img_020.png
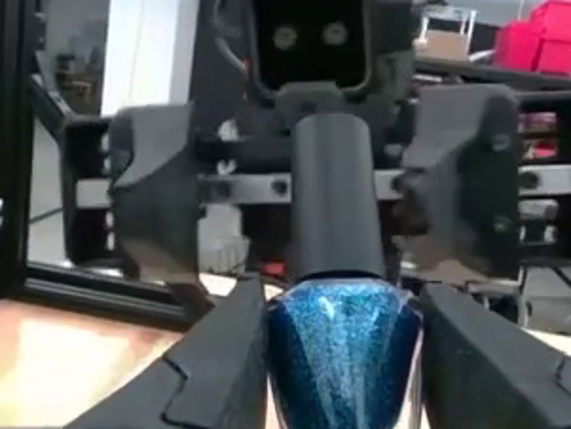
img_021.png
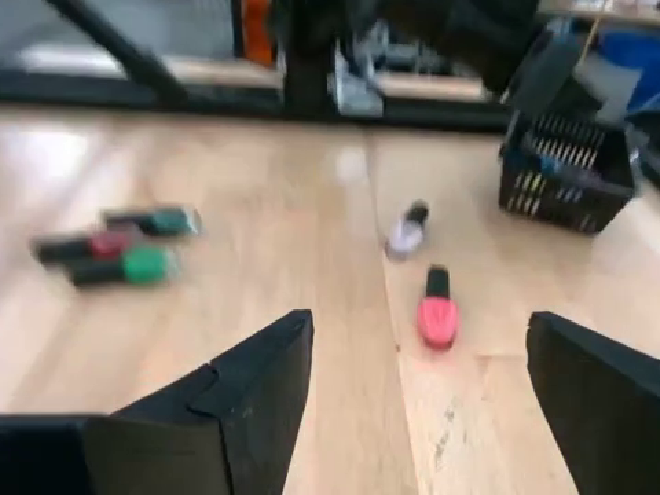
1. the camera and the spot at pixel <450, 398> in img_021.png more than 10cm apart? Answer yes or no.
Yes
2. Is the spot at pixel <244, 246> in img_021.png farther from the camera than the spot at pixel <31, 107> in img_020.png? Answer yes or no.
No
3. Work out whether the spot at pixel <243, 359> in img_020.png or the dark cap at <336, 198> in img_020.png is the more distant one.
dark cap at <336, 198> in img_020.png
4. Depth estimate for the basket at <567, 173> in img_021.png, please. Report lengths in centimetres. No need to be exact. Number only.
33
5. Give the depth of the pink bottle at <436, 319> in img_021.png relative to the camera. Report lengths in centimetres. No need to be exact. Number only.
26
